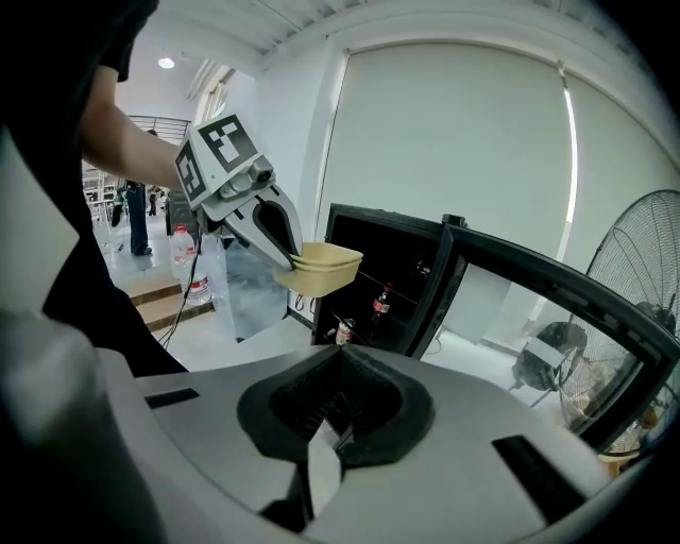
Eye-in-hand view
Query: How far off is the point at [326, 139] from the point at [291, 342]?
1: 55.4 cm 2: 174.3 cm 3: 98.3 cm 4: 309.0 cm
Result: 2
Query: How far from the camera would you say the point at [326, 139] is?
1: 75.1 cm 2: 116.1 cm 3: 179.5 cm
Result: 2
Query: Depth reading at the point at [247, 201]?
1: 5.3 cm 2: 16.8 cm 3: 9.4 cm 4: 30.1 cm
Result: 2
Query: What's the spatial distance between the point at [208, 240] and the point at [216, 270]?
1: 25.8 cm 2: 45.8 cm
Result: 1
Query: How far is the point at [247, 201] located from the point at [432, 266]?
1: 38.1 cm 2: 27.0 cm
Result: 2
